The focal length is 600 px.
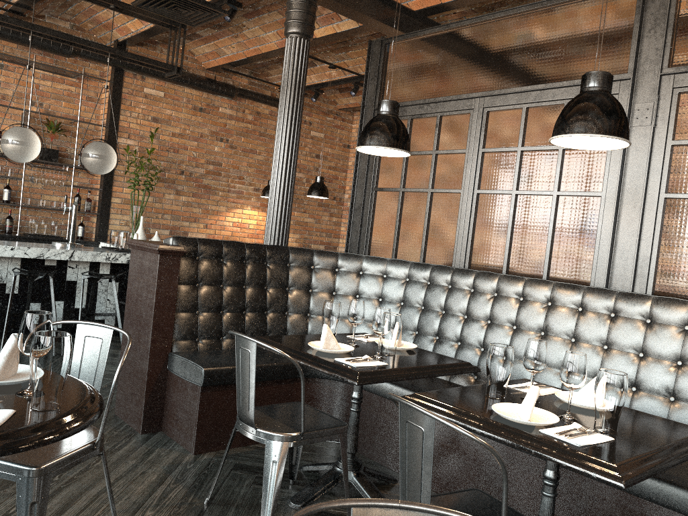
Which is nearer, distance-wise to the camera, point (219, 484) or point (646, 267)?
point (219, 484)

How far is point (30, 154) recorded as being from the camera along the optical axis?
5.62 metres

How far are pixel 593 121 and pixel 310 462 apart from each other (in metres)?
2.40

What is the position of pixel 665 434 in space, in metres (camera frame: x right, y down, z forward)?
(1.14, 0.63, 2.11)

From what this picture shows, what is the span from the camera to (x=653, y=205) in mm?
3430

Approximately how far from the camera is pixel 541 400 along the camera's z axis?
7.88 ft

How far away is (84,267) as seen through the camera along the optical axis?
6.03 meters

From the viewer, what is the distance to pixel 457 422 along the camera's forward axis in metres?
2.09

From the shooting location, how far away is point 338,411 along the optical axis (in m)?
3.83

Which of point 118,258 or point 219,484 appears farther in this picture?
point 118,258

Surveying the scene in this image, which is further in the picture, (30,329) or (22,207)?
(22,207)

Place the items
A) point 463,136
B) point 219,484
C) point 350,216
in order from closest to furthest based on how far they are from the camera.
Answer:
point 219,484, point 463,136, point 350,216

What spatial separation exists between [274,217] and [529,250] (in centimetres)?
199

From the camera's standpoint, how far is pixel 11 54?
7.27 metres

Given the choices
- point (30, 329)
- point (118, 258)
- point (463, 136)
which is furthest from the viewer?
point (118, 258)

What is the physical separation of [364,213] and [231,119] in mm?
4461

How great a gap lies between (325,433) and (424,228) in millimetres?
2402

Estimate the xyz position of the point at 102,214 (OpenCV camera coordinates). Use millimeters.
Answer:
(-3157, -566, 7787)

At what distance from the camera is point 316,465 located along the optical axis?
325 centimetres

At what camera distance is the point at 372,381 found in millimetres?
2543

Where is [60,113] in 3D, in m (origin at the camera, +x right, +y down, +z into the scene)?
(-3.67, -1.87, 7.71)

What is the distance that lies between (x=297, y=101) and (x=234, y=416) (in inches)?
99.9

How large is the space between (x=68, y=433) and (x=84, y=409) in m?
0.14
